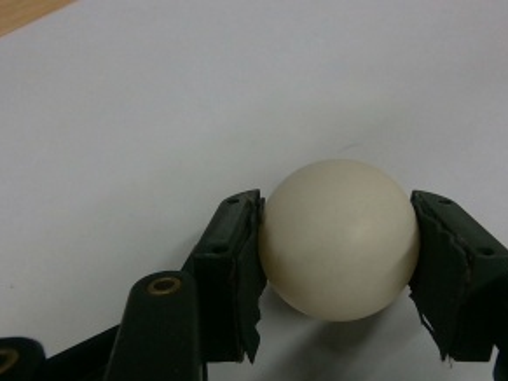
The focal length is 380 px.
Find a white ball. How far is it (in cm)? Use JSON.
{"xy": [339, 226], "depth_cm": 7.0}
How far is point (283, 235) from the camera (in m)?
0.075
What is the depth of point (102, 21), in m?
0.169
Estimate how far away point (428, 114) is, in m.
0.141
